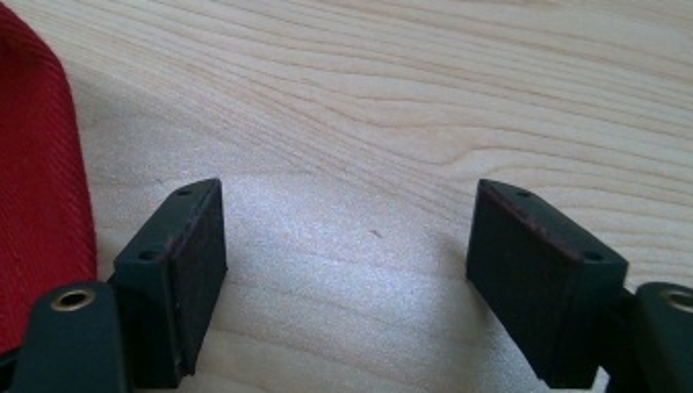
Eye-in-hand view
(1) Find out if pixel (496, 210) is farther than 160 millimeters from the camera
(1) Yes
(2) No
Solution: 2
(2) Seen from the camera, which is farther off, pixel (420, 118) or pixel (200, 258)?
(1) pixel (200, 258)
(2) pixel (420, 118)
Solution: 2
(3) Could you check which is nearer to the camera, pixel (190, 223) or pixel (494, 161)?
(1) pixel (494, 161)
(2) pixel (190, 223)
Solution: 2
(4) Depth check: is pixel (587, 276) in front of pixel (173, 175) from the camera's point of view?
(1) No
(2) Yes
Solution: 2
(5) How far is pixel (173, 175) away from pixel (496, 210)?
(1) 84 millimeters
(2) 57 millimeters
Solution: 1
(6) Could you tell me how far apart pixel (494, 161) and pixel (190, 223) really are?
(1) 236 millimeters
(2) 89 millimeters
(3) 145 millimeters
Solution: 2
